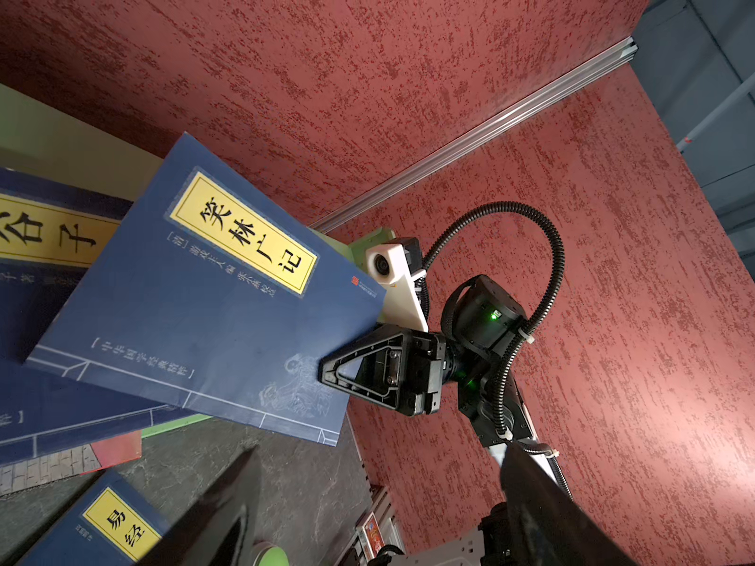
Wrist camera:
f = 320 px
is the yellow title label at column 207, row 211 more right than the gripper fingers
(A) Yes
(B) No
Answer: (B) No
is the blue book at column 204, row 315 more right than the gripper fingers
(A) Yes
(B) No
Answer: (B) No
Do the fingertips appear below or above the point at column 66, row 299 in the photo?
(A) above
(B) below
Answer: (B) below
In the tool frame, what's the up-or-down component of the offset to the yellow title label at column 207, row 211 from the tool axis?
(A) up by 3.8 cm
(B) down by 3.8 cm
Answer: (A) up by 3.8 cm
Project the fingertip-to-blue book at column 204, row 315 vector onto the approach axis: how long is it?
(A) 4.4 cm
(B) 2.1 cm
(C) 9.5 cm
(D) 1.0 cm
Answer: (C) 9.5 cm
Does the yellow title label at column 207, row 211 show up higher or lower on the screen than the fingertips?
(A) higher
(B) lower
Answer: (A) higher
